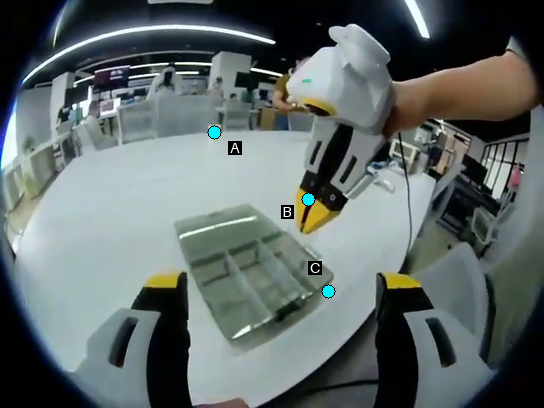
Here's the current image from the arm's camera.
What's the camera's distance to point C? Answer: Around 253 millimeters.
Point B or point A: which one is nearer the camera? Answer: Point B is the nearer one.
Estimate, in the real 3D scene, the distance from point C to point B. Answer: I'd say 170 millimeters.
